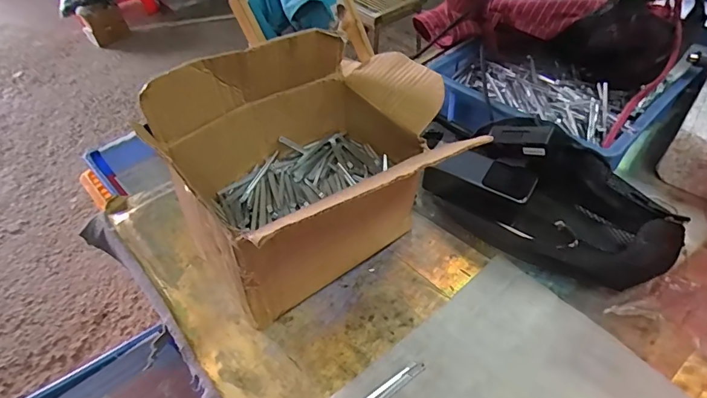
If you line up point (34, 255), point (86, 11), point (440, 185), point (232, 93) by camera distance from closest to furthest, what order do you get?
point (232, 93) < point (440, 185) < point (34, 255) < point (86, 11)

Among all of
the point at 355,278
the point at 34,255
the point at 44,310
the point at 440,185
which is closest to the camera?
the point at 355,278

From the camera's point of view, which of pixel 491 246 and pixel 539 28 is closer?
pixel 491 246

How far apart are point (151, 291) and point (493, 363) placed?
37.3 centimetres

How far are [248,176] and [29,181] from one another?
1066mm

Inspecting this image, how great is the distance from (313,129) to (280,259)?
0.209 meters

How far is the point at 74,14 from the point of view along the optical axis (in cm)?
133.0

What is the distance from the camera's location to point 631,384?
407 mm

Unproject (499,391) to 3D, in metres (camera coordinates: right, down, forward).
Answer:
(0.133, 0.176, 0.406)

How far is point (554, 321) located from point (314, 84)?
35.6cm

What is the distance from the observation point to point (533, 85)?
2.017ft

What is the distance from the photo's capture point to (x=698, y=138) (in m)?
0.527

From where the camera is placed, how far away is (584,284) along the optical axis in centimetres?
48.5

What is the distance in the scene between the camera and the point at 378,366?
0.426m

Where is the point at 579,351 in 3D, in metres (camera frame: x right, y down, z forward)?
(0.220, 0.148, 0.432)

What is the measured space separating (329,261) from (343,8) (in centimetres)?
79.6

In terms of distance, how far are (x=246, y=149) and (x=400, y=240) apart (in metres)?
0.209

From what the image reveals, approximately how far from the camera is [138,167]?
102.3 cm

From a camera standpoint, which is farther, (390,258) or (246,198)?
(390,258)

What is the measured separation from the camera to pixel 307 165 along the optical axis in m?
0.515

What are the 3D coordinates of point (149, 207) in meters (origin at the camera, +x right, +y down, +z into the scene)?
(-0.263, 0.011, 0.572)

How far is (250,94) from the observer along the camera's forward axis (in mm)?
455

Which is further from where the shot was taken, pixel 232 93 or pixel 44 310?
pixel 44 310
